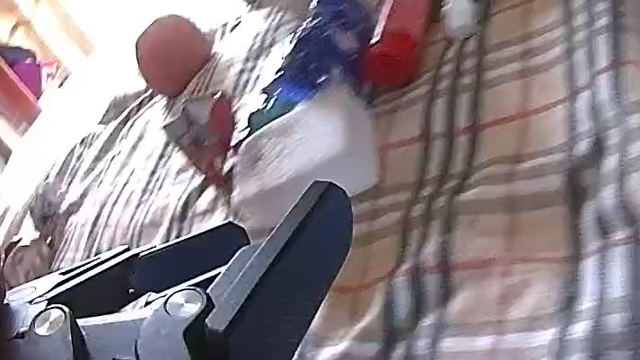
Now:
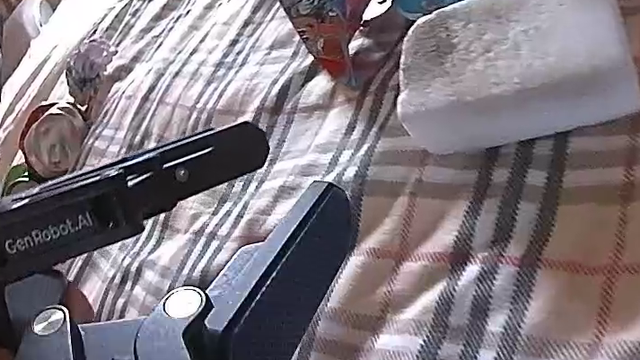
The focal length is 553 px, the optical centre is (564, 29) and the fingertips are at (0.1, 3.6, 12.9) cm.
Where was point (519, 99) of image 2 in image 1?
[292, 185]
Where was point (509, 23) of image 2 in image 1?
[291, 135]
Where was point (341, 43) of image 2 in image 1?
[216, 163]
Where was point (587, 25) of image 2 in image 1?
[328, 131]
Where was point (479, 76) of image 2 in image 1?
[272, 173]
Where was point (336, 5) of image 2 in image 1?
[206, 137]
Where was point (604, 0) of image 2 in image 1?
[342, 113]
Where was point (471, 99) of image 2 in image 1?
[267, 188]
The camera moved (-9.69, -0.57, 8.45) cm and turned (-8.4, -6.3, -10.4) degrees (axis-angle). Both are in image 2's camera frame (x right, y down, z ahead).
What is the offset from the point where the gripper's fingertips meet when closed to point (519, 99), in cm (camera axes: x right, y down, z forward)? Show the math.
Match in image 1: (292, 185)
Lens distortion: too large to triangulate
Depth by eye ≈ 17.5 cm
Right of the camera = (x − centre x) × depth / focal length = (519 − 564) × 17.5 / 553 = -1.4 cm
Down from the camera = (y − centre y) × depth / focal length = (99 − 29) × 17.5 / 553 = 2.2 cm
From the fingertips = (right, down, depth) − fingertips = (-1.4, 2.2, 17.5) − (0.1, 3.6, 12.9) = (-1.5, -1.4, 4.6) cm
Would closing now pinch that exact spot? no
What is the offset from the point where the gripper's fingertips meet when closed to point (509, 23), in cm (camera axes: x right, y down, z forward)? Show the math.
Match in image 1: (291, 135)
Lens distortion: too large to triangulate
Depth by eye ≈ 19.1 cm
Right of the camera = (x − centre x) × depth / focal length = (509 − 564) × 19.1 / 553 = -1.9 cm
Down from the camera = (y − centre y) × depth / focal length = (23 − 29) × 19.1 / 553 = -0.2 cm
From the fingertips = (right, down, depth) − fingertips = (-1.9, -0.2, 19.1) − (0.1, 3.6, 12.9) = (-2.0, -3.8, 6.2) cm
Would closing now pinch that exact spot? no
